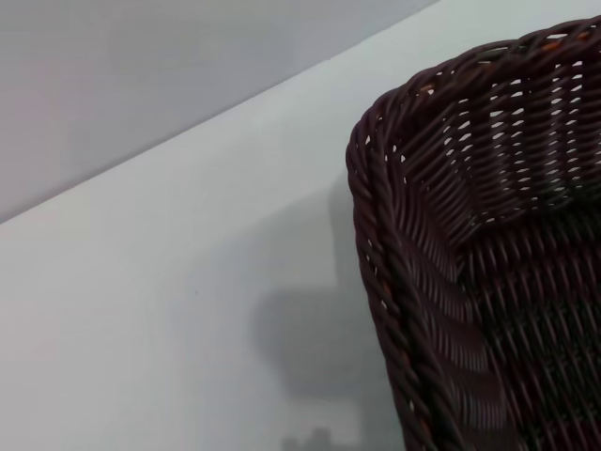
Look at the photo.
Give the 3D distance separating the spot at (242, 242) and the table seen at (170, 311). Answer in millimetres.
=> 66 millimetres
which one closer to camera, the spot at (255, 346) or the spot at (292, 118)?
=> the spot at (255, 346)
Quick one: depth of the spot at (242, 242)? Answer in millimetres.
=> 391 millimetres
